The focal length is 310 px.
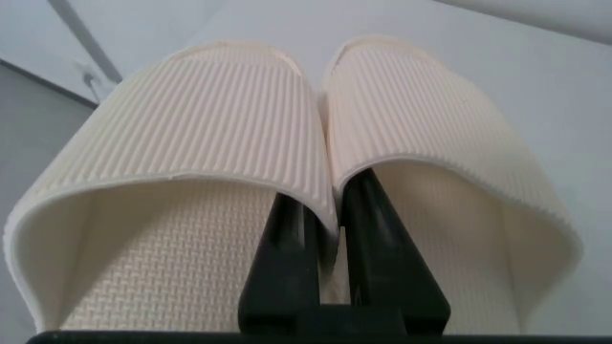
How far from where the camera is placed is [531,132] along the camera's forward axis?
26.6 centimetres

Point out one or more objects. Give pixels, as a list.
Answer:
- slippers [220,124]
